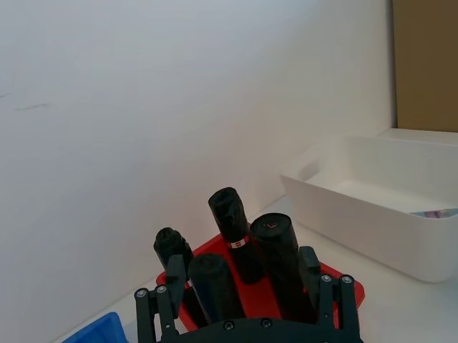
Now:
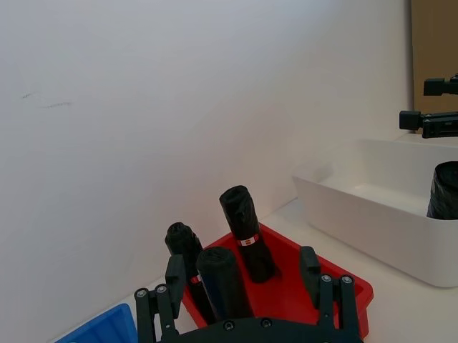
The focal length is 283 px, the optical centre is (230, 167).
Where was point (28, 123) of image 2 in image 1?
[1, 127]
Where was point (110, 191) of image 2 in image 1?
[94, 196]
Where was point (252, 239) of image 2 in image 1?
[243, 240]
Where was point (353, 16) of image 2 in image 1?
[337, 12]
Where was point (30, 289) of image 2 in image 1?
[10, 302]
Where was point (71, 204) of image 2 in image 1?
[53, 210]
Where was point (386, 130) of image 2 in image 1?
[370, 124]
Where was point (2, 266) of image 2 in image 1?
out of view
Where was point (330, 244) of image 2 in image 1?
[320, 242]
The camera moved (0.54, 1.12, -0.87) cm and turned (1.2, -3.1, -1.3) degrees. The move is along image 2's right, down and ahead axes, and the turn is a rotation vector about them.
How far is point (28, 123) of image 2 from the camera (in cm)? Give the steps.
In image 1: (1, 127)
Lens distortion: small
Without the rotation = (1, 127) rotated by (-1.2, 3.1, 1.3) degrees = (27, 130)
Disparity in y = 130 − 123 = 7 px, too small to triangulate
Depth by eye ≈ 39.8 cm
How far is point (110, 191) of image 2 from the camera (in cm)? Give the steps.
In image 1: (94, 196)
Lens distortion: small
Without the rotation = (94, 196) rotated by (-1.2, 3.1, 1.3) degrees = (111, 198)
Disparity in y = 198 − 191 = 7 px, too small to triangulate
Depth by eye ≈ 46.9 cm
